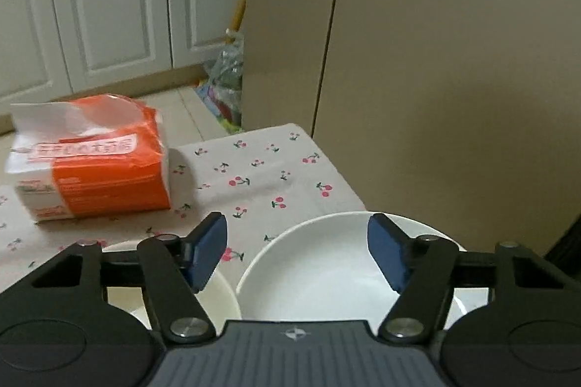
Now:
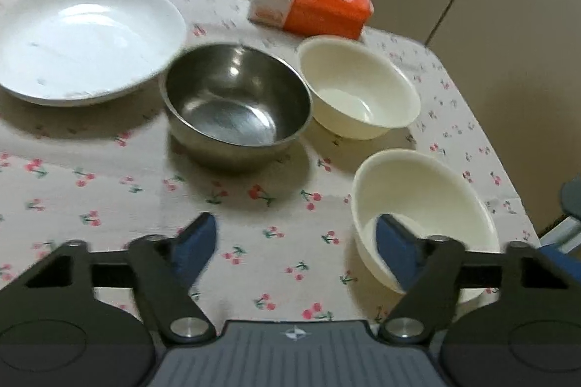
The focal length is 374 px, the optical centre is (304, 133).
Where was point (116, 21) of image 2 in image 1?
out of view
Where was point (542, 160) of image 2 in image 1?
[503, 201]
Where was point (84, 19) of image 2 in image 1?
out of view
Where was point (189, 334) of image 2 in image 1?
on the gripper
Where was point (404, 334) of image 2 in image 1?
on the gripper
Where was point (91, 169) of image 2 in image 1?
out of view
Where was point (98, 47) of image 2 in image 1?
out of view
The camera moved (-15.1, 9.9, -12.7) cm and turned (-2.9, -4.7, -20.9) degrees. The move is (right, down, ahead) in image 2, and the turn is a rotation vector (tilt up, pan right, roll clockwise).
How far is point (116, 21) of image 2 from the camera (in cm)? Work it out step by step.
Match in image 1: out of view, so can't triangulate
Depth ≈ 28.5 cm
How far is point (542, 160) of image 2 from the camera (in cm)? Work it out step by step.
Match in image 1: (503, 201)
Lens distortion: too large to triangulate
Depth ≈ 49.6 cm
